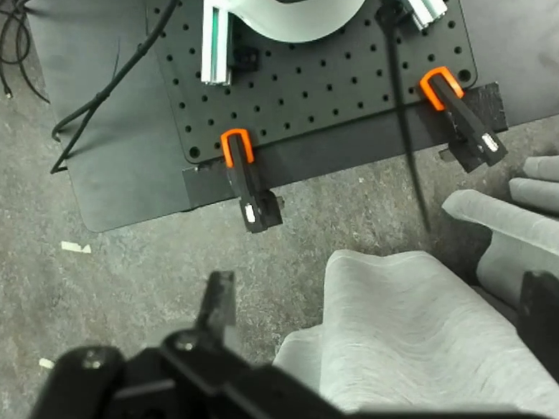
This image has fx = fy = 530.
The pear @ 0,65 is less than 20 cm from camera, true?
pear not found
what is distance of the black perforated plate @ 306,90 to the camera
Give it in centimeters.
54.6 cm
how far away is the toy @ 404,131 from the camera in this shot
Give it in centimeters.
no toy visible
